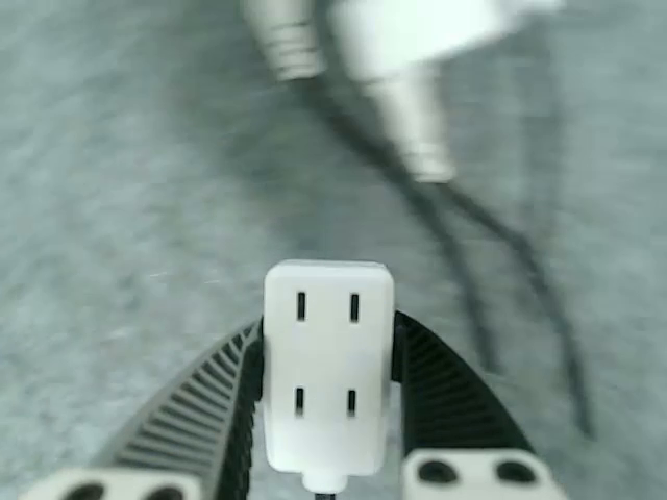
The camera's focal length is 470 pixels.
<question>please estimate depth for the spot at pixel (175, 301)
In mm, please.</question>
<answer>The depth is 179 mm.</answer>
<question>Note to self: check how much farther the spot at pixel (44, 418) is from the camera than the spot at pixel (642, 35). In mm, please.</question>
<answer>Approximately 50 mm.</answer>
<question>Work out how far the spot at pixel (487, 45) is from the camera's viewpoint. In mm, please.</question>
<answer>Its depth is about 150 mm.</answer>
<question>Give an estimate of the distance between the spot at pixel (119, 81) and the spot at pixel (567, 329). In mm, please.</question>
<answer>Best guess: 184 mm.</answer>
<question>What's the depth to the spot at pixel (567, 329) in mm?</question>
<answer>Its depth is about 181 mm.</answer>
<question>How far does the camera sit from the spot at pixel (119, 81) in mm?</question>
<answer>Maybe 155 mm.</answer>
